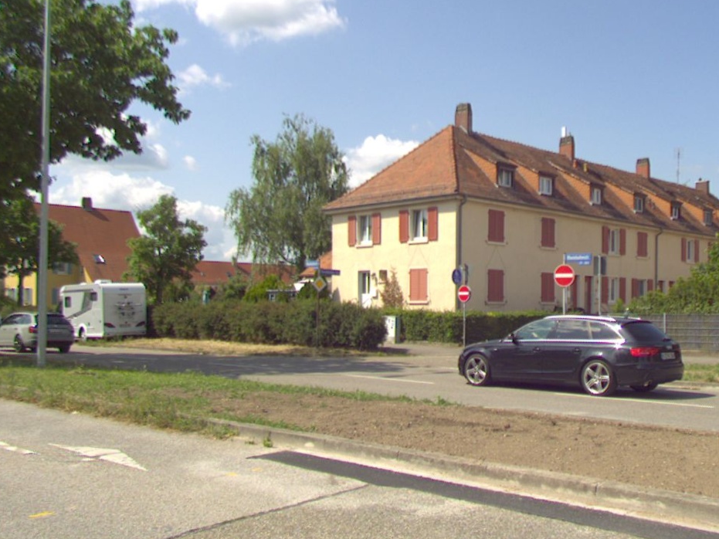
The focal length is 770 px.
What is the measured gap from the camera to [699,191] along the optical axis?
58610 millimetres

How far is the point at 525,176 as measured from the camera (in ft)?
128

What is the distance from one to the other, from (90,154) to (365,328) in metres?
10.1

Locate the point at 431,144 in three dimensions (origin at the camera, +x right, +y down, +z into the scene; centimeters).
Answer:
(372, -620, 3940)

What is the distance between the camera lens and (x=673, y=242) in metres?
46.6

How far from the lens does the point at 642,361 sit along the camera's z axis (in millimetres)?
12495

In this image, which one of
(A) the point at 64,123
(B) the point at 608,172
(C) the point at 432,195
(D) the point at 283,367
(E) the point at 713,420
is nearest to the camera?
(E) the point at 713,420

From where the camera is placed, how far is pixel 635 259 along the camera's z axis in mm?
43495

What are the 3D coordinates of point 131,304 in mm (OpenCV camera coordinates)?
(-10735, 1639, 37940)

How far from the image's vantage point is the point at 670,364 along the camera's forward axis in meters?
12.2

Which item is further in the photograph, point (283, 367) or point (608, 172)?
point (608, 172)

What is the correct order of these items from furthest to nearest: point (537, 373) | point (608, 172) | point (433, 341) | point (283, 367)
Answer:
point (608, 172) > point (433, 341) > point (283, 367) > point (537, 373)

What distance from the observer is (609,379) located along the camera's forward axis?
12956 millimetres

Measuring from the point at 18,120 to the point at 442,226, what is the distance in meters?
18.7

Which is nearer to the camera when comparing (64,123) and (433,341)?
(64,123)

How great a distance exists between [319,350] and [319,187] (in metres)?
22.5

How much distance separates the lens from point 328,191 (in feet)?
167

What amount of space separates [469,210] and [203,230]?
14.1 m

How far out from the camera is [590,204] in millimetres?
41676

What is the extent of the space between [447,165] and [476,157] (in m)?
1.91

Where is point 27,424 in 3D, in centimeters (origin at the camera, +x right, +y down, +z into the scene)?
(-424, 194, 1036)

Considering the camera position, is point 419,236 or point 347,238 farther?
point 347,238

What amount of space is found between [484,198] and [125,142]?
17638 mm
